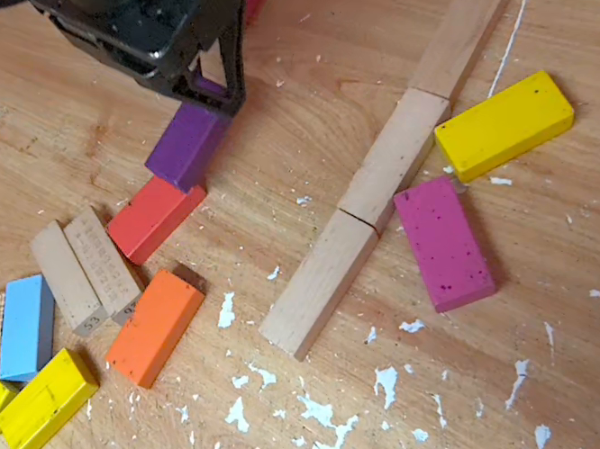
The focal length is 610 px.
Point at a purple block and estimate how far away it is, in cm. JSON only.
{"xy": [196, 129], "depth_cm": 35.9}
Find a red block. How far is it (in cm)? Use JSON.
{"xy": [160, 208], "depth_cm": 36.7}
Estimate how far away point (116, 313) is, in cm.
35.8
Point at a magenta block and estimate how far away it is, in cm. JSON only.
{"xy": [437, 227], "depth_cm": 30.2}
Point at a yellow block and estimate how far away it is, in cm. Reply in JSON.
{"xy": [521, 118], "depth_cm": 30.5}
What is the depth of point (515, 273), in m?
0.29
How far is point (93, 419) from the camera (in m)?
0.36
